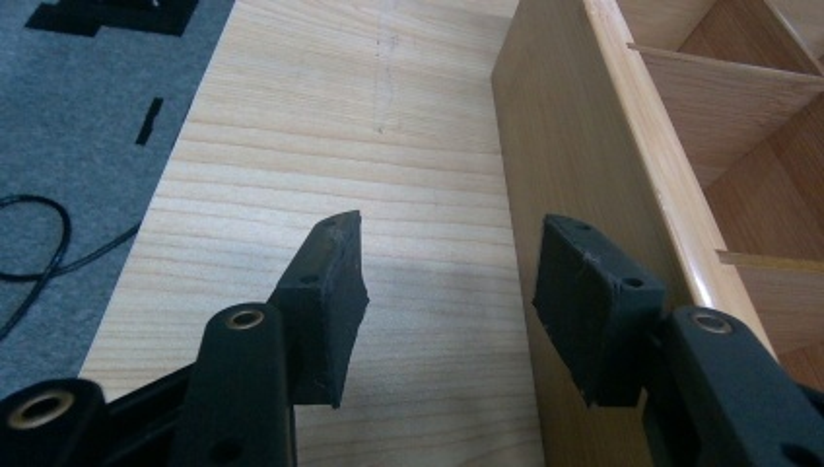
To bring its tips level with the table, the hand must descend 0.040 metres.
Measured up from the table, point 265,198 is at 0.000 metres.
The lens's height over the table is 0.138 metres.
